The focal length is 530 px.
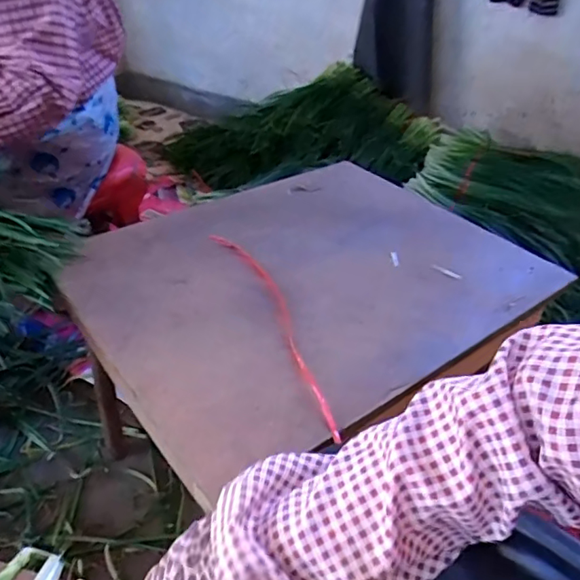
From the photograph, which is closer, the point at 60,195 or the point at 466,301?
the point at 466,301

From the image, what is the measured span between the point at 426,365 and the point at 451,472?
271mm

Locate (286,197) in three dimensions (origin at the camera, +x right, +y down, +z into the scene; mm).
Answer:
(-5, -159, 912)

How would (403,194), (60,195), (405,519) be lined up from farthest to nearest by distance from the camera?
1. (60,195)
2. (403,194)
3. (405,519)

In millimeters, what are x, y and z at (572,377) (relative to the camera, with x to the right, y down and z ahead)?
(155, 48, 292)

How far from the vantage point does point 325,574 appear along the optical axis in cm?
33.1

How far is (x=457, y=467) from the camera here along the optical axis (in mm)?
323

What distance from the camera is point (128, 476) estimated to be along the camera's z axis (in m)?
0.913

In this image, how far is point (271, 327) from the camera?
2.046 feet

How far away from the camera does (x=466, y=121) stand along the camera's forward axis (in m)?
1.739

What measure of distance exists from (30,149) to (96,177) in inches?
5.60

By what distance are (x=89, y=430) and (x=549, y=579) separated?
82.0 centimetres

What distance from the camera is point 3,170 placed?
0.938m

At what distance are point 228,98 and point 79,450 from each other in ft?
5.444

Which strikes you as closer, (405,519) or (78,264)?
(405,519)

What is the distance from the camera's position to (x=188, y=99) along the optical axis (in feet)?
7.669

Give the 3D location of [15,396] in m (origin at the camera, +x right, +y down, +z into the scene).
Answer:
(-0.524, 0.205, 1.020)

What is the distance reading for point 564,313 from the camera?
1.074 m

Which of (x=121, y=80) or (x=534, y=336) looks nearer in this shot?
(x=534, y=336)

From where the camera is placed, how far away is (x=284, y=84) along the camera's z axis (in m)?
2.055

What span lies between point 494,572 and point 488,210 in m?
1.076

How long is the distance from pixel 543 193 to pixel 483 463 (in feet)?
4.255

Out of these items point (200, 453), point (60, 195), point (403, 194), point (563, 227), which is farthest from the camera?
point (563, 227)
